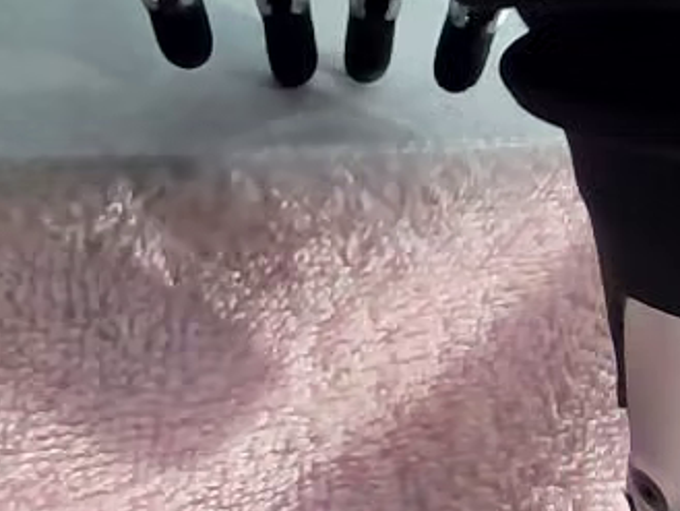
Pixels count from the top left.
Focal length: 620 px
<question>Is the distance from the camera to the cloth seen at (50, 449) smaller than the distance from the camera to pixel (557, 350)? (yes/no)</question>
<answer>yes</answer>
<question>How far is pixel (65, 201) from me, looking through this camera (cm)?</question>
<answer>12.4 cm</answer>
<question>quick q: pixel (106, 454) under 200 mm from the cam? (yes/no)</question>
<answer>yes</answer>
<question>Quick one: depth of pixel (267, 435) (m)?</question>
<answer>0.122 m</answer>
